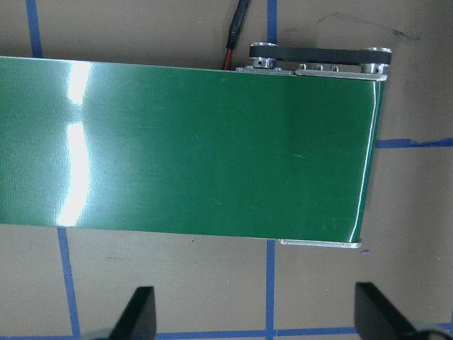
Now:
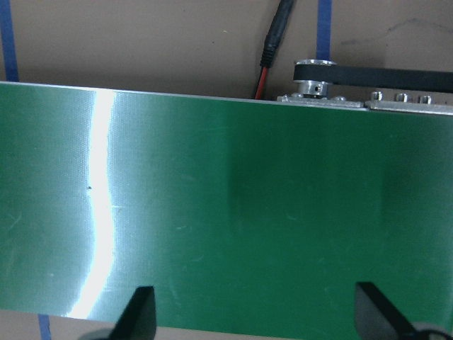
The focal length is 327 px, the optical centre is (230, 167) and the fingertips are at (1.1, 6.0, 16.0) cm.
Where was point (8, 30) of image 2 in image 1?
[34, 21]
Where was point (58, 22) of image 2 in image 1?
[72, 15]
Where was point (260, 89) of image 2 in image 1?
[226, 64]
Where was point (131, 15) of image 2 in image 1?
[129, 10]
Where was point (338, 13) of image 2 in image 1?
[282, 9]
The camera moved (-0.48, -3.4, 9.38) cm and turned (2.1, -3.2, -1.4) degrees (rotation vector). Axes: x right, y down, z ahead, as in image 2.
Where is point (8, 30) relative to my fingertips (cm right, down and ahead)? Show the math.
Match in image 1: (34, 21)
Lens distortion: small
With the camera's turn undone = (34, 21) rotated by (-2.1, 3.2, 1.4) degrees = (64, 35)
Disparity in x = 64 − 8 = 56 px
Pixels from centre = 64 − 230 = -166 px
Depth = (focal length × move right − pixels from centre × move ahead) / disparity = (327 × (-0.48) − (-166) × 9.38) / 56 = (-156.96 − (-1557.08)) / 56 = 1400.12 / 56 = 25.0 cm
Right of the camera ≈ -17.1 cm
Down from the camera ≈ -10.6 cm
From the fingertips = (right, down, depth) − fingertips = (-17.1, -10.6, 25.0) − (1.1, 6.0, 16.0) = (-18.2, -16.6, 9.0) cm
If I closed now, would that point be between the fingertips? no
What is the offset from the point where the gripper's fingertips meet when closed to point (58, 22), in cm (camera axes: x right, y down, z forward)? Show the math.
Match in image 1: (72, 15)
Lens distortion: small
With the camera's turn undone = (72, 15) rotated by (-2.1, 3.2, 1.4) degrees = (100, 29)
Disparity in x = 100 − 58 = 42 px
Pixels from centre = 100 − 230 = -130 px
Depth = (focal length × move right − pixels from centre × move ahead) / disparity = (327 × (-0.48) − (-130) × 9.38) / 42 = (-156.96 − (-1219.4)) / 42 = 1062.44 / 42 = 25.3 cm
Right of the camera ≈ -13.5 cm
Down from the camera ≈ -11.3 cm
From the fingertips = (right, down, depth) − fingertips = (-13.5, -11.3, 25.3) − (1.1, 6.0, 16.0) = (-14.6, -17.3, 9.3) cm
If I closed now, would that point be between the fingertips? no
